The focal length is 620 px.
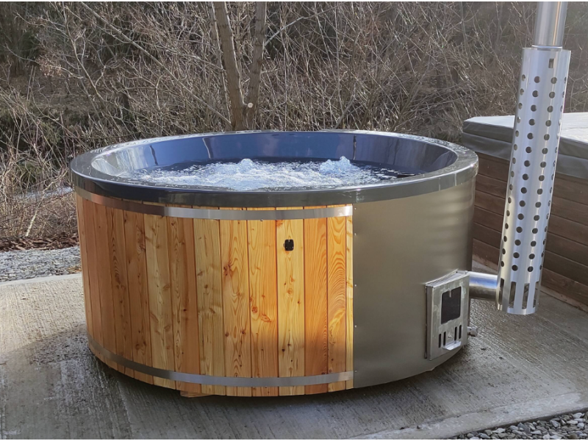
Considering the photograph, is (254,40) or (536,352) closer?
(536,352)

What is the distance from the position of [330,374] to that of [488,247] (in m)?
2.27

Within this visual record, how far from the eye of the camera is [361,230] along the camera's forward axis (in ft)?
8.13

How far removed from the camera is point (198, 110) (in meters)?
7.35

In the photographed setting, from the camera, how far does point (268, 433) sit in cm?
238

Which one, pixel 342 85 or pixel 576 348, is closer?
pixel 576 348

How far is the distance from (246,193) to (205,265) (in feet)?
1.13

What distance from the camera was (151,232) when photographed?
248 centimetres

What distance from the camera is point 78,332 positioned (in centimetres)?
339

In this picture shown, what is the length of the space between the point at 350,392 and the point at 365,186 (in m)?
0.91

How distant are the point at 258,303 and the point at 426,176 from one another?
89 cm

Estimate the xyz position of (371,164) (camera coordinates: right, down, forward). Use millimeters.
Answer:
(517, -375, 4125)

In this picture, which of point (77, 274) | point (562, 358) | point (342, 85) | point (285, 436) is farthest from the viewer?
point (342, 85)

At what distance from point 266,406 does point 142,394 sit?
557mm

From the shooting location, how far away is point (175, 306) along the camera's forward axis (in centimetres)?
253

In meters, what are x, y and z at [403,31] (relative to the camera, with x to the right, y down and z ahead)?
(1.40, -2.41, 7.88)

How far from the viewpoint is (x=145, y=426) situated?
2.44m

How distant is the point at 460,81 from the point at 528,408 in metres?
6.61

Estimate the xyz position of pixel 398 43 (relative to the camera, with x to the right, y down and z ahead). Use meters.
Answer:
(1.30, -2.19, 7.66)

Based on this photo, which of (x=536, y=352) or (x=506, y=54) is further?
(x=506, y=54)

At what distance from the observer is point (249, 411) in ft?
8.33

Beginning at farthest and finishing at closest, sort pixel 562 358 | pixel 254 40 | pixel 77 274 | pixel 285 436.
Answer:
pixel 254 40 → pixel 77 274 → pixel 562 358 → pixel 285 436

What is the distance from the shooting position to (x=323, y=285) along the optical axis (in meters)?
2.47
